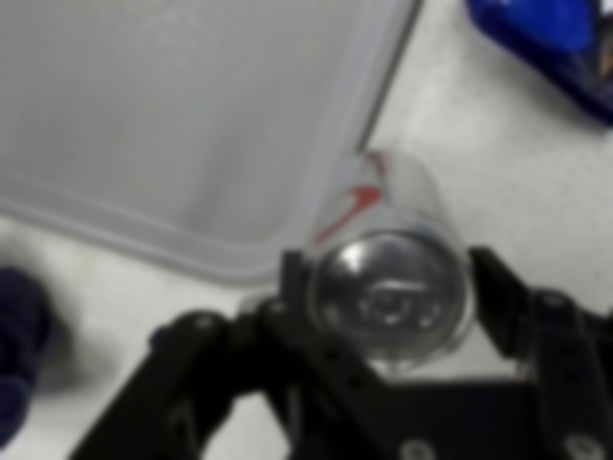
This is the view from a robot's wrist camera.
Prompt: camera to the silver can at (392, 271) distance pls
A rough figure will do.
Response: 6 inches.

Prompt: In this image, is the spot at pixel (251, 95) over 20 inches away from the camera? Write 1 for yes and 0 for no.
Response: 0

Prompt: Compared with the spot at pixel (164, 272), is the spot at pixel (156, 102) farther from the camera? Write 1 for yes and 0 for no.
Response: 0

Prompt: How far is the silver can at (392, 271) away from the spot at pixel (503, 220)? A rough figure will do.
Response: 6 inches.

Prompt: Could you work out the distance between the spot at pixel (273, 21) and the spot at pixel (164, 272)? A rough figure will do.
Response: 7 inches.

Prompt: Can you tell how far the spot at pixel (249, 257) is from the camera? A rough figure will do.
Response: 11 inches.

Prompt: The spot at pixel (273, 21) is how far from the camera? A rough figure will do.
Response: 9 inches.

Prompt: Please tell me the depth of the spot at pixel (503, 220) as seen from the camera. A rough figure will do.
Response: 11 inches.

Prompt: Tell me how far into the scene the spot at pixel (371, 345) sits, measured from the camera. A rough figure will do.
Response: 6 inches.

